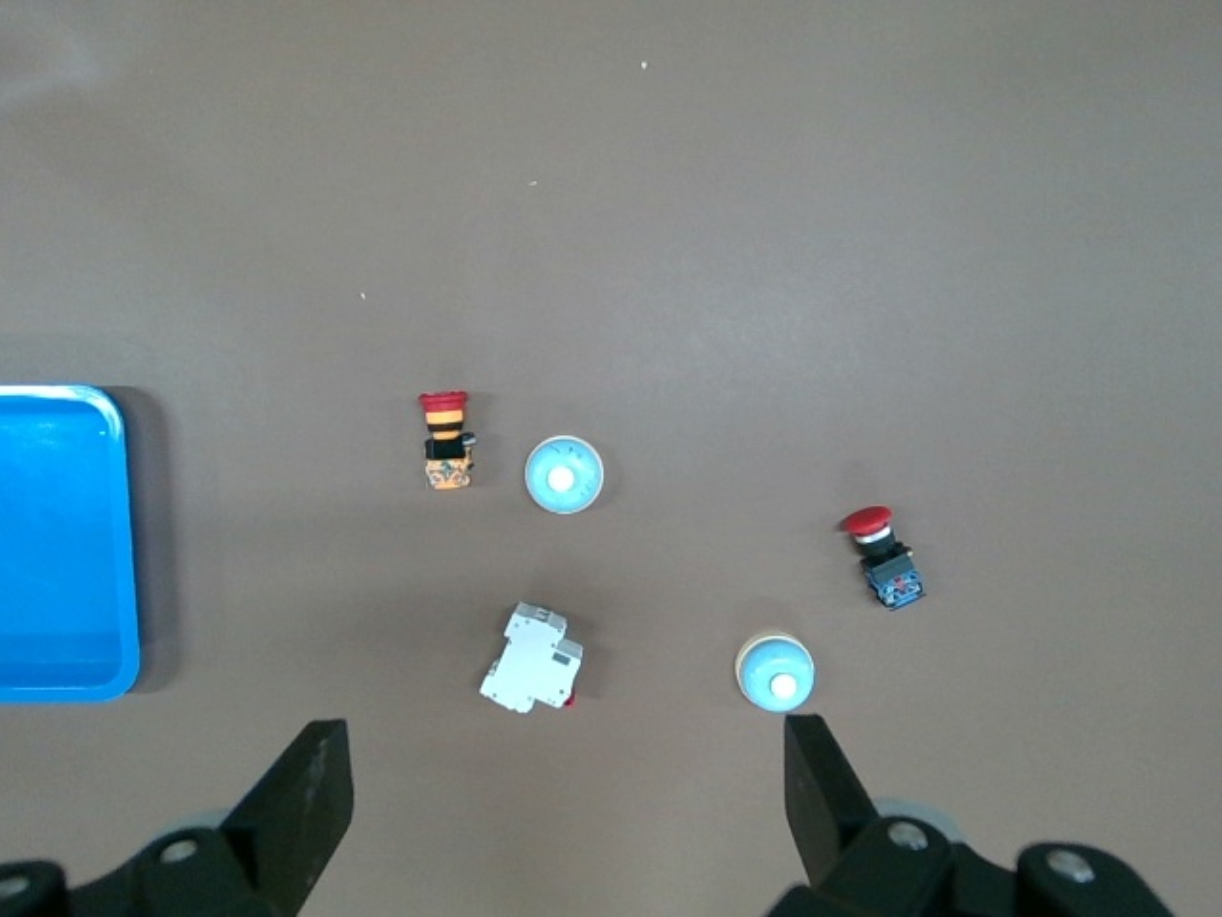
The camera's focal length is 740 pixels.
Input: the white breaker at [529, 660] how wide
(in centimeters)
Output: The physical width of the white breaker at [529, 660] comes out to 6.3 centimeters.
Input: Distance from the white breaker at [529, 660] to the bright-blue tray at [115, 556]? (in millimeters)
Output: The real-world distance between the bright-blue tray at [115, 556] and the white breaker at [529, 660] is approximately 350 millimeters.
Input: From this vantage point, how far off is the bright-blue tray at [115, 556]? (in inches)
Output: Relative to the camera, the bright-blue tray at [115, 556] sits at a depth of 23.6 inches.
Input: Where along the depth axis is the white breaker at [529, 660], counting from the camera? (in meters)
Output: The white breaker at [529, 660] sits 0.593 meters from the camera.
